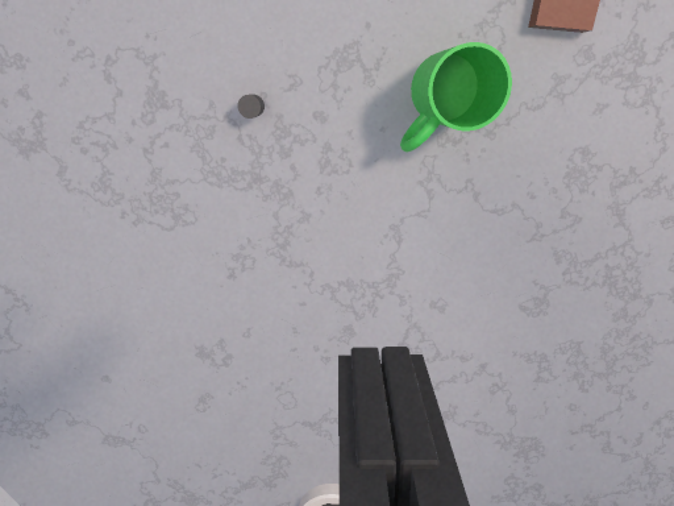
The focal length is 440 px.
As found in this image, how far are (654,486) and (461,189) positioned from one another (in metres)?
0.523

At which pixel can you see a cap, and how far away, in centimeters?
[250,106], 40.0 centimeters

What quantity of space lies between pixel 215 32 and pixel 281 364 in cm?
36.5

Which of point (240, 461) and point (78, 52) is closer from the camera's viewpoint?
point (78, 52)

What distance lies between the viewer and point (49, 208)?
18.07 inches

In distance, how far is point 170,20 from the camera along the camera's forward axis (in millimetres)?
399

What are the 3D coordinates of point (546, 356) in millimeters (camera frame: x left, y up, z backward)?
(-255, -126, -530)

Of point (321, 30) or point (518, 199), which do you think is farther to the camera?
point (518, 199)

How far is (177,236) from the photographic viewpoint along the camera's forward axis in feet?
1.546

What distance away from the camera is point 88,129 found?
43.1 centimetres

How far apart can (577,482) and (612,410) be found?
0.411 feet

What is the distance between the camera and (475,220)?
469 millimetres

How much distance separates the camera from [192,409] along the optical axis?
0.552 metres

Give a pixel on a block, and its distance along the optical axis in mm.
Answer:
(564, 15), 386 mm

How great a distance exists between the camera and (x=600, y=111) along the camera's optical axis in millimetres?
430

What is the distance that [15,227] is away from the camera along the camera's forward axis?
46.6 centimetres

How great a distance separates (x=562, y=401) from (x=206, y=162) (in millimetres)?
517

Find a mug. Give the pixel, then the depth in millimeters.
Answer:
(458, 91), 419 millimeters

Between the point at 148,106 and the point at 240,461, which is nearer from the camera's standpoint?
the point at 148,106

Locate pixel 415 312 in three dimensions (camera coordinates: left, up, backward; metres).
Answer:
(-0.091, -0.070, -0.507)
